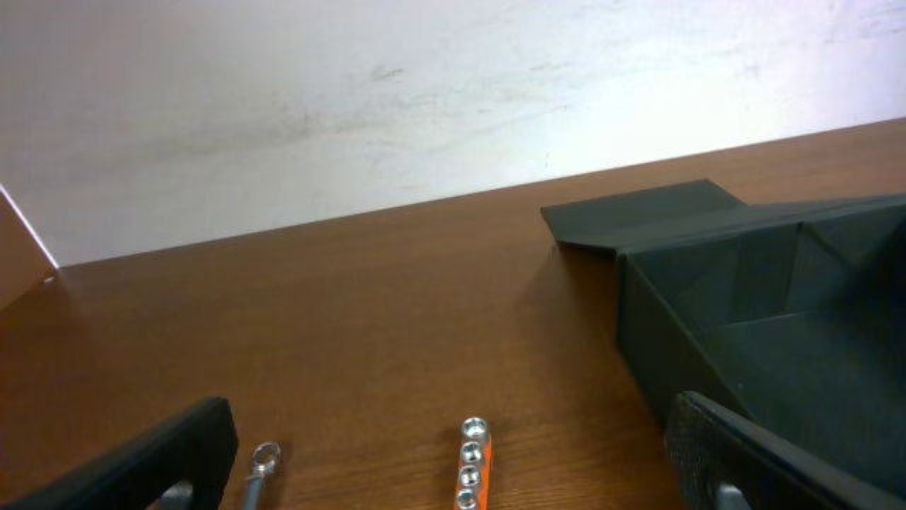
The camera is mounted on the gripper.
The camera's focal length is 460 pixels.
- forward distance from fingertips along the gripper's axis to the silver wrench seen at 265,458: 14 centimetres.
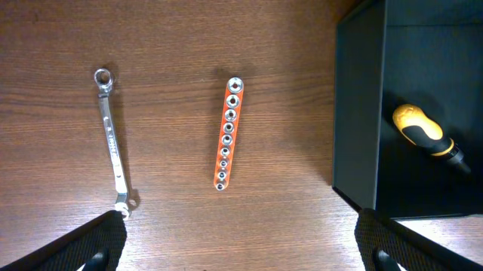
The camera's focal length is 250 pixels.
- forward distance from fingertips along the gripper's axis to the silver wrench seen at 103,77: 19 centimetres.
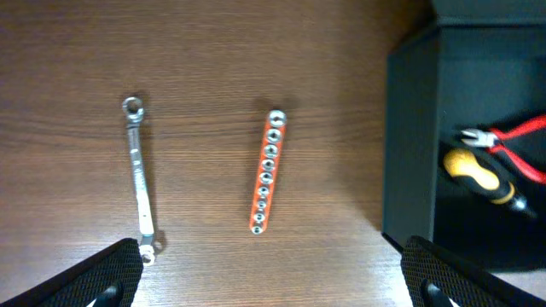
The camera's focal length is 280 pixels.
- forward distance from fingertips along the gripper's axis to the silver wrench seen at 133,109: 19 centimetres.
